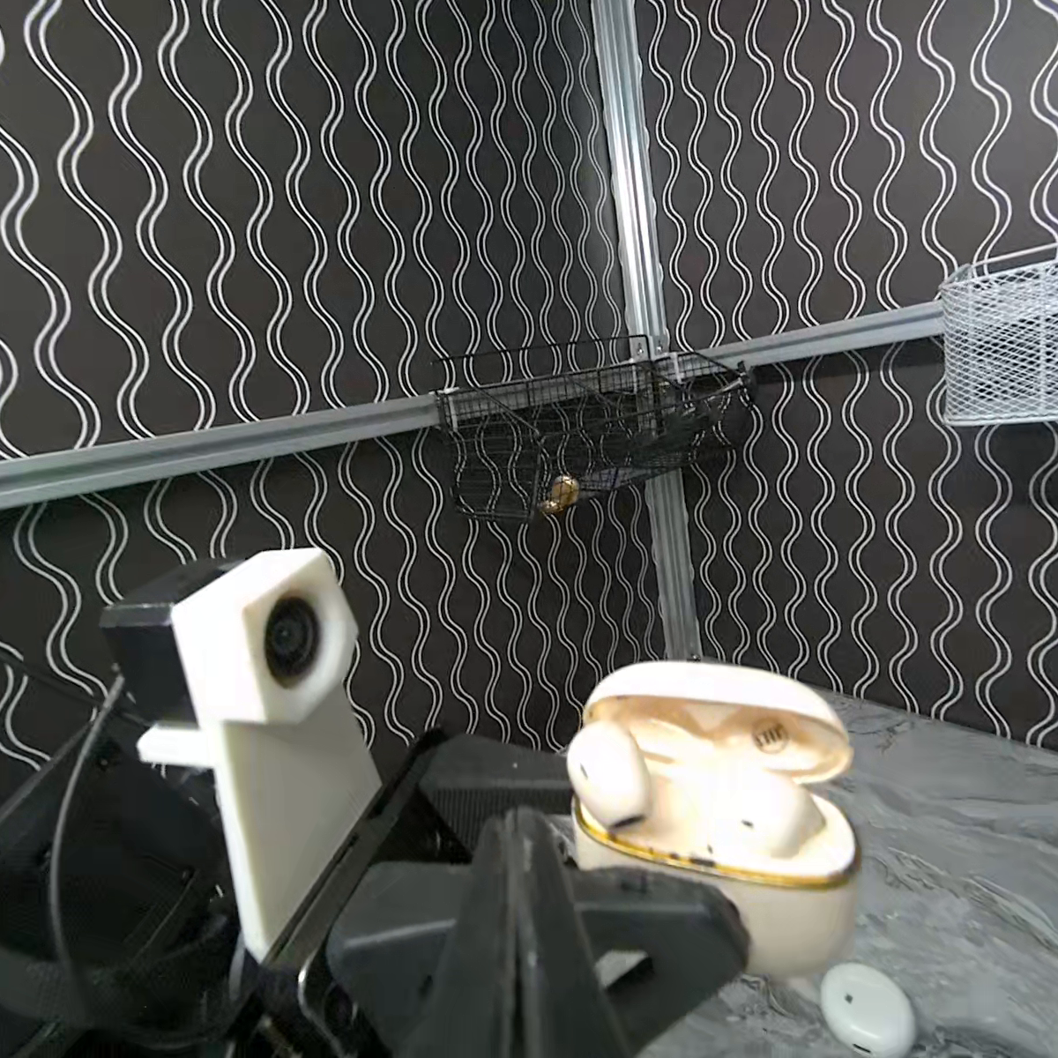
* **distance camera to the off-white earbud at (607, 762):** 12 cm
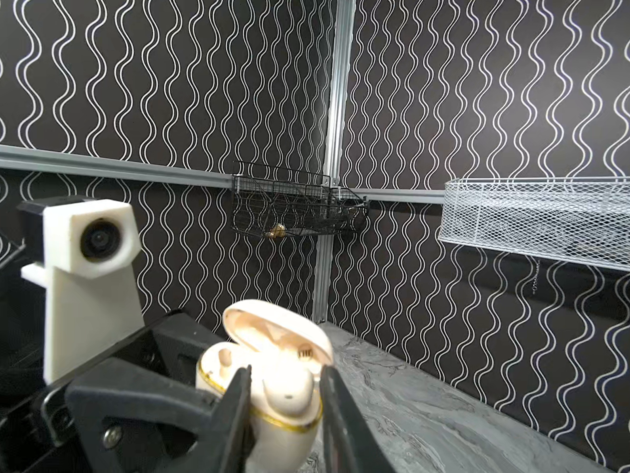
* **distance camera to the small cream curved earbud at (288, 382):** 9 cm
